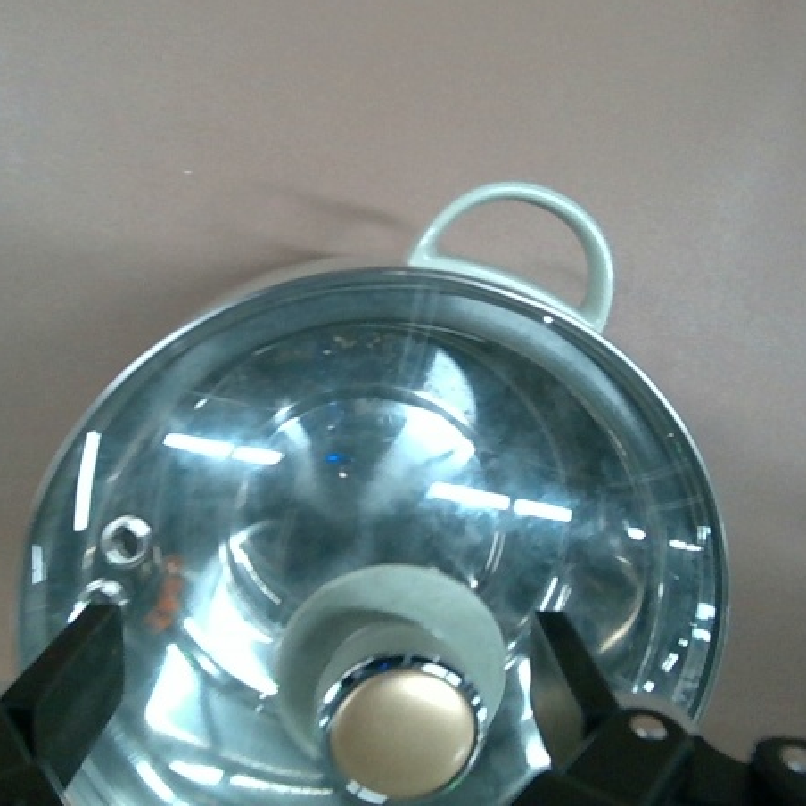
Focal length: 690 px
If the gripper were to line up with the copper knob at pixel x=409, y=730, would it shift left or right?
right
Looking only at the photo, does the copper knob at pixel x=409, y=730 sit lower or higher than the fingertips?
lower
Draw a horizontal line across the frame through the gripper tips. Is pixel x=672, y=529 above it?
yes
